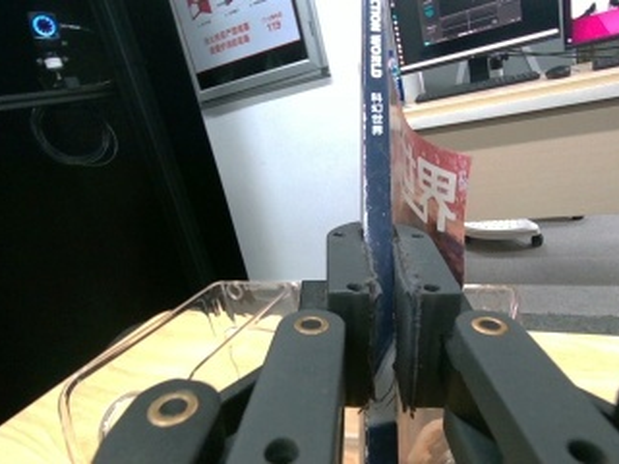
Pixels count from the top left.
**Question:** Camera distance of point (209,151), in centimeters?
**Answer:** 171.0 cm.

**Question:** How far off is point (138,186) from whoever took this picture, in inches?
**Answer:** 65.3 in.

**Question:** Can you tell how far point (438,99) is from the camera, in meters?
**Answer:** 1.553 m.

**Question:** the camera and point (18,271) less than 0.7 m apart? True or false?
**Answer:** False.

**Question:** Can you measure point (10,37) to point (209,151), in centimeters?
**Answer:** 68.7 cm.

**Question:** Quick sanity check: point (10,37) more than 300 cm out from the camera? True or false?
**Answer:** False.

